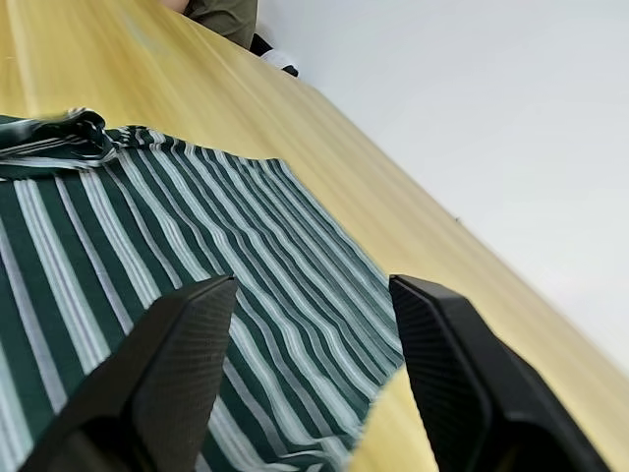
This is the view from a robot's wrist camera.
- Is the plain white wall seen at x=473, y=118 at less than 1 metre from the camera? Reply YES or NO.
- YES
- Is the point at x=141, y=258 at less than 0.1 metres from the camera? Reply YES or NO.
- NO
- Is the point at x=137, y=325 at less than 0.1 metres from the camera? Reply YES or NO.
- YES
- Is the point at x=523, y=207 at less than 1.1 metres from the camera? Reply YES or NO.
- YES
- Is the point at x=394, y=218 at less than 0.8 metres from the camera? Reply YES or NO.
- YES
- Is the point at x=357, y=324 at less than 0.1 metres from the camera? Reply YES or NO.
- NO
